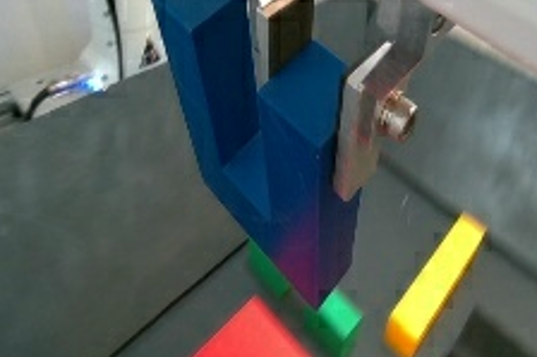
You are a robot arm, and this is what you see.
From end to end, how long is the yellow bar? (Unit: mm) A rough figure will do. Just the number.

208

i need the depth for the yellow bar
(Unit: mm) A rough figure will do. Just the number.

467

